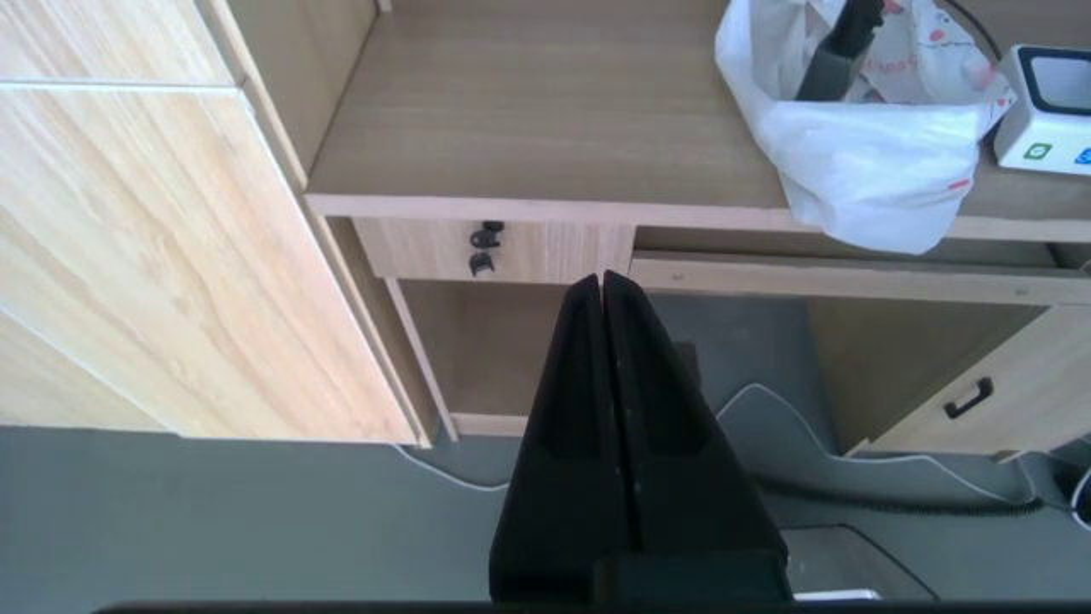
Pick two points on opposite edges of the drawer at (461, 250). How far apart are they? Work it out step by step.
True span ~ 29.5 cm
Edge pixels: (364, 248), (629, 255)
Span in the image = sqrt((629 - 364)**2 + (255 - 248)**2) = 265 px
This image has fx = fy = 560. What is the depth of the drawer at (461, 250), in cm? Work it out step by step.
Distance from the camera = focal length * true span / span in the image = 560 * 29.5 / 265 = 62.3 cm
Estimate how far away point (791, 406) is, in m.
1.194
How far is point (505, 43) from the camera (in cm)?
67.1
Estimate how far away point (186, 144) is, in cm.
50.0
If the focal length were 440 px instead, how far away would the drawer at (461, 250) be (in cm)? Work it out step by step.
Distance from the camera = focal length * true span / span in the image = 440 * 29.5 / 265 = 49.0 cm
